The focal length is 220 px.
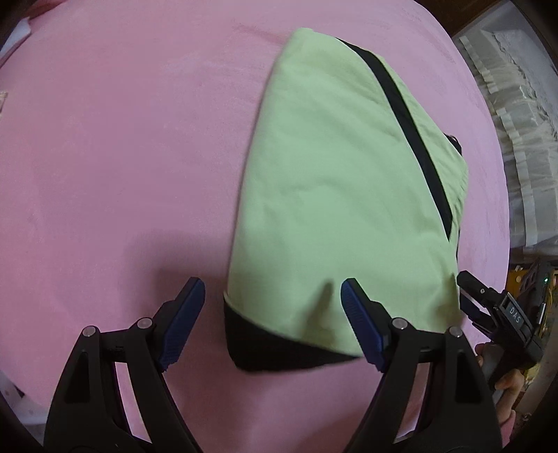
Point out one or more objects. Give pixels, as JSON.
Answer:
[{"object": "pink bed cover", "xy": [122, 139]}, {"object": "folded light-green garment", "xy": [342, 195]}]

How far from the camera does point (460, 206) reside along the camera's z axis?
235 mm
